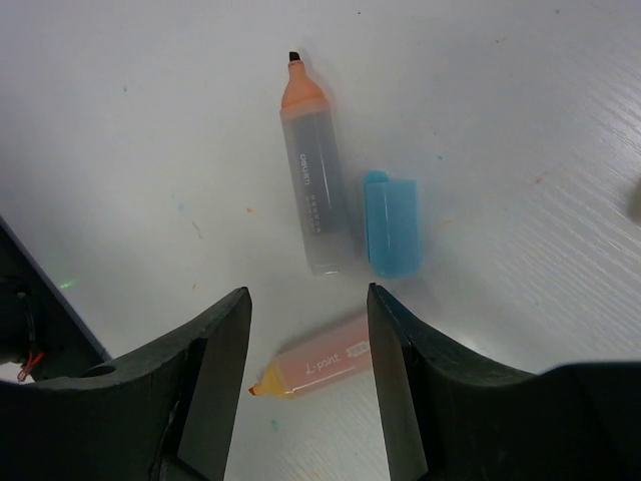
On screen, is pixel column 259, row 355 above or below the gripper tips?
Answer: Below.
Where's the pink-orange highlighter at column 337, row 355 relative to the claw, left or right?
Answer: Right.
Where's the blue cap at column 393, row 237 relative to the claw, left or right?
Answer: Right.
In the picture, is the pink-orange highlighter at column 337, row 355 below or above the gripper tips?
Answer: Below.
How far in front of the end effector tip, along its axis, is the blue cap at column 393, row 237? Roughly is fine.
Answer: 2 centimeters.
